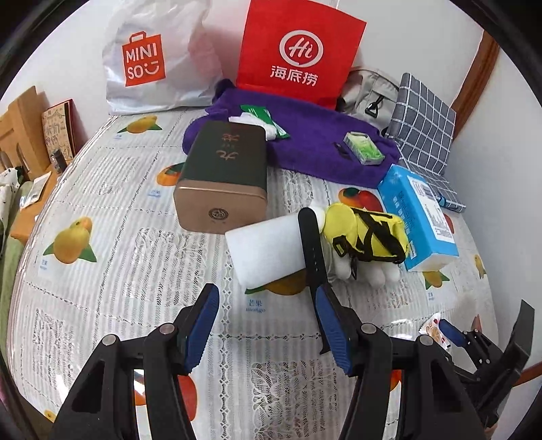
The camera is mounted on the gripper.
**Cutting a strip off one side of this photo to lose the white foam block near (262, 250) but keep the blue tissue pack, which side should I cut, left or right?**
left

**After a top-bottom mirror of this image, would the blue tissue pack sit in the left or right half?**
right

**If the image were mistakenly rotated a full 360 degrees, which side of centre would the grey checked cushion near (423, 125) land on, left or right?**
right

